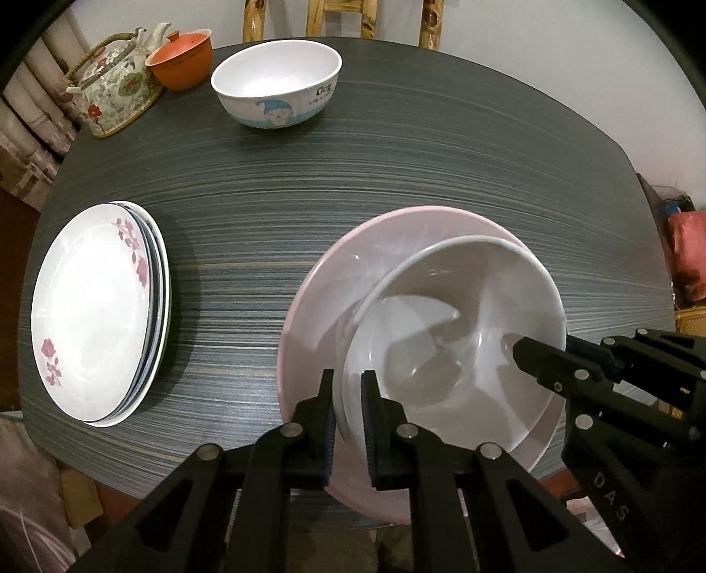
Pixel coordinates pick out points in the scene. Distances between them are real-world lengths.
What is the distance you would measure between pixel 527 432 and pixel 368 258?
125mm

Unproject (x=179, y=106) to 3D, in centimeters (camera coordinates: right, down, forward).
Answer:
(-20.1, -23.4, 21.1)

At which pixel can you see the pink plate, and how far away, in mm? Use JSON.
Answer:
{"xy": [336, 282], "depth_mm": 109}

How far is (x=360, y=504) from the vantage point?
9.3cm

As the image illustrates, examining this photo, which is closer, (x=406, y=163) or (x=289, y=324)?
(x=289, y=324)

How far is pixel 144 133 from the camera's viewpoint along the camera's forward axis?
0.658 ft

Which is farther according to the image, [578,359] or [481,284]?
[481,284]

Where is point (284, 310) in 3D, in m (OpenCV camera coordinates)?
(-0.044, 0.005, 0.182)

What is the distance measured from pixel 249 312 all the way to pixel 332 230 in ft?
0.275

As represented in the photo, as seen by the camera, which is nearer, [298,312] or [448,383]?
[298,312]

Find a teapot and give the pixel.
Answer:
[115,93]

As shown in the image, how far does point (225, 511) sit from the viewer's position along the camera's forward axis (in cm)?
5.3

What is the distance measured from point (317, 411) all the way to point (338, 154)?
0.206 m

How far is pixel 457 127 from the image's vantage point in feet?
0.761

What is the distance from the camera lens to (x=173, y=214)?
186 millimetres

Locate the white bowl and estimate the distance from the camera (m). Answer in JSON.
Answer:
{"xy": [455, 335], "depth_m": 0.150}

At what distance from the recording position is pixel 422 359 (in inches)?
5.89

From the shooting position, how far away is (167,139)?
0.658 feet

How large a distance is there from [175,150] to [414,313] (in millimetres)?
267

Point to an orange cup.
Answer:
[181,57]

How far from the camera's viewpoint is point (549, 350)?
0.324 feet
